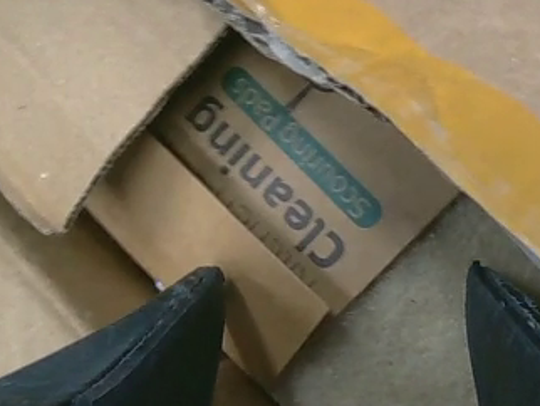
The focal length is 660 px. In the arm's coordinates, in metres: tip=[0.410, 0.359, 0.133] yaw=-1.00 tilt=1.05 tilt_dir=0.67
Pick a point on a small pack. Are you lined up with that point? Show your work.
Small pack: pixel (302, 183)
Going straight down, the gripper lands at: (343, 281)
Offset right in the picture ~ -0.010 m
Offset up in the picture ~ 0.023 m
Picture right, in the arm's axes = (cos(yaw), sin(yaw)) = (cos(-1.00), sin(-1.00)) = (0.540, -0.841)
Picture up, in the arm's axes = (-sin(yaw), cos(yaw)) = (0.841, 0.540)
Move = offset right * picture right + offset up * picture up = -0.010 * (0.540, -0.841) + 0.023 * (0.841, 0.540) = (0.014, 0.021) m
Target = tip + move = (0.410, 0.359) + (0.014, 0.021) = (0.424, 0.380) m
Distance to move = sqrt(0.014**2 + 0.021**2) = 0.025 m
Lined up (within 0.02 m)? 0.025 >= 0.02, so no
